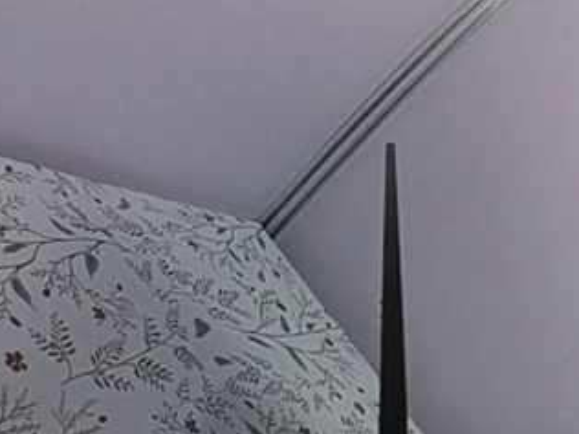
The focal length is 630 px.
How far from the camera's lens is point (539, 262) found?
2.383 ft

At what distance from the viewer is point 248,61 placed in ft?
2.226

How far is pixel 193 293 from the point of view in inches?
23.74

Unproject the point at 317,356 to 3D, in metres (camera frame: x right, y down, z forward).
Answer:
(0.030, 0.155, 0.686)

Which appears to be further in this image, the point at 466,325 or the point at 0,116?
the point at 466,325

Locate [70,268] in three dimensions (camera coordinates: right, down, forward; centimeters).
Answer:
(-18.1, 3.9, 49.6)

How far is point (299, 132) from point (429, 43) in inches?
8.69

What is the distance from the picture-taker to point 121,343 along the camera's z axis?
0.467m

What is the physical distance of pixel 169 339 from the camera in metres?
0.516

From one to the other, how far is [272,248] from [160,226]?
8.68 inches

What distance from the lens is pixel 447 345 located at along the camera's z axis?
771mm

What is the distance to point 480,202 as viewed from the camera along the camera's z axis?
78.1 centimetres

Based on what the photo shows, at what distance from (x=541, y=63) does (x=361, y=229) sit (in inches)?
13.27

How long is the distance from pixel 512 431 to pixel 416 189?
1.127 feet

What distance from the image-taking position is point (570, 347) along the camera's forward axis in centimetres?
68.7

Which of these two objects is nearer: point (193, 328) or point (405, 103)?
point (193, 328)

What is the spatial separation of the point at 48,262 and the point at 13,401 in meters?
0.153

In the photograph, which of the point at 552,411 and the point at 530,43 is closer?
the point at 552,411

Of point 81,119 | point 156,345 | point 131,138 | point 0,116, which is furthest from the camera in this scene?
point 131,138

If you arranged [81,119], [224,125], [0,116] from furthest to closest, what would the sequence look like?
[224,125], [81,119], [0,116]

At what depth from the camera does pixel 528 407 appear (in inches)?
27.61

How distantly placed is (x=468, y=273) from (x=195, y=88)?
0.408 m

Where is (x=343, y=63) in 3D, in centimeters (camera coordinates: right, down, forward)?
(6.5, -19.5, 77.6)
